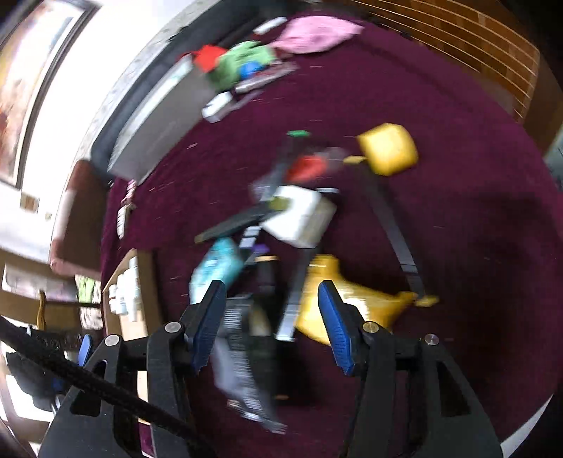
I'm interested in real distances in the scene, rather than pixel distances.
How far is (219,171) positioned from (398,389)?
337 mm

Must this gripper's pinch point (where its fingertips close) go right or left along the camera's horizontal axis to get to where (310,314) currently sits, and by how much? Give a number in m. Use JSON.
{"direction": "right", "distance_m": 0.031}

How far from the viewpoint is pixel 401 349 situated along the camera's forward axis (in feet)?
0.208

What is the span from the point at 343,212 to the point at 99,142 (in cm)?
176.6

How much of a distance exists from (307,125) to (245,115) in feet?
0.404

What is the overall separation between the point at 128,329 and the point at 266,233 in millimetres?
367

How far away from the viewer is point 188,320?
8.1 cm

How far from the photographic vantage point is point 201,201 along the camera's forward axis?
0.305 metres

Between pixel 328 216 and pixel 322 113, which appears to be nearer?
pixel 328 216

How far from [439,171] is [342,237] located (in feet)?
0.377

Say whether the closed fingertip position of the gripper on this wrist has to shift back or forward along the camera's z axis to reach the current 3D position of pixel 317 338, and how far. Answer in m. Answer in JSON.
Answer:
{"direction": "forward", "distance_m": 0.033}

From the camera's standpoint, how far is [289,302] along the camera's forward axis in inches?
7.18

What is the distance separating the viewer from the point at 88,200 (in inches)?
47.03

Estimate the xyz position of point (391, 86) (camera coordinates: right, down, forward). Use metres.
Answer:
(0.146, -0.175, 0.188)

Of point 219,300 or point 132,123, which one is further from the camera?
point 132,123

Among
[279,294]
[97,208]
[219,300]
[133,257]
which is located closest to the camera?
[219,300]

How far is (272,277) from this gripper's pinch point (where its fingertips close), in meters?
0.071

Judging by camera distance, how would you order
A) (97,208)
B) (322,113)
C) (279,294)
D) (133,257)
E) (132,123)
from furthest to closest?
(97,208), (132,123), (133,257), (322,113), (279,294)

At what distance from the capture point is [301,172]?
0.211 meters

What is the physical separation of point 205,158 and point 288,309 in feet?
0.886

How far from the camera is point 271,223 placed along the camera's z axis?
7.82 inches

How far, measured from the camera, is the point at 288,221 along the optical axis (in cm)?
18.1

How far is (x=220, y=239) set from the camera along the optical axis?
0.241 m

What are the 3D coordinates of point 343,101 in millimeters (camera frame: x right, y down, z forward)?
(88, -158, 220)

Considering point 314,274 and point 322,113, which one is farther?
point 322,113

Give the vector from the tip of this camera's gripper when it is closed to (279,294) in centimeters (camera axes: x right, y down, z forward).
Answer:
(0.7, 2.2, 6.9)

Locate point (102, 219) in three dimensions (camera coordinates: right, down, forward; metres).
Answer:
(-1.266, -0.089, 1.265)
